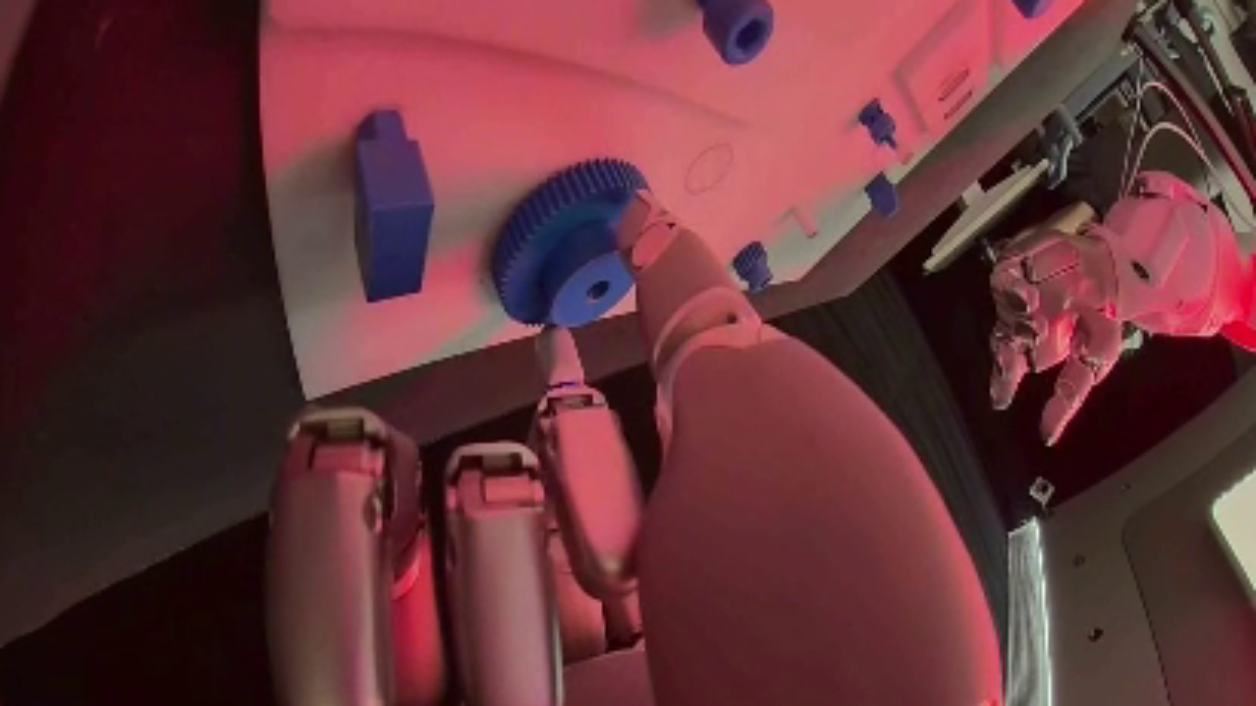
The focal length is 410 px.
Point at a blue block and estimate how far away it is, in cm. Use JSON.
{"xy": [395, 203], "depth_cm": 5.8}
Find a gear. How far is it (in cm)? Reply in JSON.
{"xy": [572, 242], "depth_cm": 11.9}
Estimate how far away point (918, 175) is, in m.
0.322
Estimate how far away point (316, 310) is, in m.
0.093
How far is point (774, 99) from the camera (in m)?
0.134
